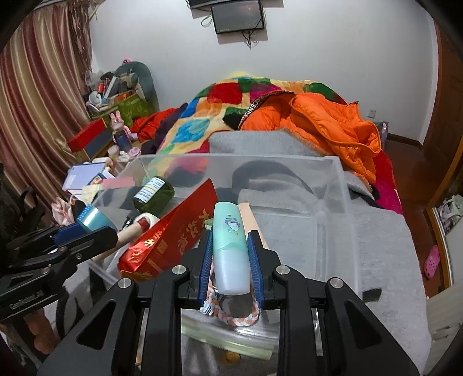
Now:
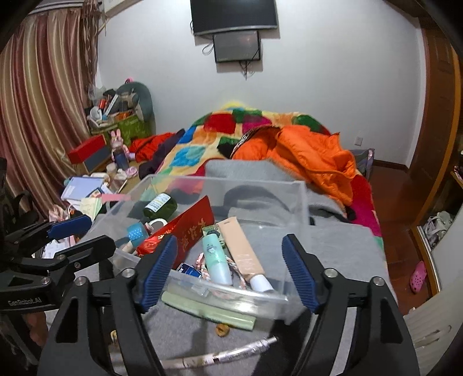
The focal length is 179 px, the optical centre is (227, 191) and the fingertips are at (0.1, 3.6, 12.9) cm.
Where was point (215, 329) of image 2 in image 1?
[222, 358]
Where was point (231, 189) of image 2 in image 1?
[241, 166]
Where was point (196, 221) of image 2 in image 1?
[196, 213]
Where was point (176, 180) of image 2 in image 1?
[177, 159]
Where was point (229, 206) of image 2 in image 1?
[239, 188]
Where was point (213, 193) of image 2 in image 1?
[219, 172]
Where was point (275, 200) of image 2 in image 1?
[294, 178]
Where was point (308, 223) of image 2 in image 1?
[349, 211]
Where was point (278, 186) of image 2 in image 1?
[298, 161]
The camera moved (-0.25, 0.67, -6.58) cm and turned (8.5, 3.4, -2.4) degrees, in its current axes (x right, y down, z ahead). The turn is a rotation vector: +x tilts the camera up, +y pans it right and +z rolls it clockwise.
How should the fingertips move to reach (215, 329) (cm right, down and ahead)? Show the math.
In image 1: (222, 358)
Lens distortion: too large to triangulate
Estimated depth ≈ 14.6 cm
Right of the camera ≈ -1.3 cm
Down from the camera ≈ 14.3 cm
Offset = (right, down, depth) - fingertips = (-1.3, 14.3, 14.6) - (0.1, 3.6, 12.9) = (-1.4, 10.7, 1.7) cm
If I closed now, would that point be between the fingertips? no
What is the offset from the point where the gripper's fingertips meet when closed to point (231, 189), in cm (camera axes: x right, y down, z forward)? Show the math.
In image 1: (241, 166)
Lens distortion: small
With the camera's turn undone = (241, 166) rotated by (-8.5, -3.4, 2.4) degrees = (231, 193)
Disparity in y = 193 - 189 = 4 px, too small to triangulate
Estimated depth ≈ 25.8 cm
Right of the camera = (x - centre x) × depth / focal length = (231 - 227) × 25.8 / 179 = 0.6 cm
Down from the camera = (y - centre y) × depth / focal length = (189 - 191) × 25.8 / 179 = -0.3 cm
Offset = (right, down, depth) - fingertips = (0.6, -0.3, 25.8) - (0.1, 3.6, 12.9) = (0.5, -3.9, 12.9) cm
If I closed now, would that point be between the fingertips? no
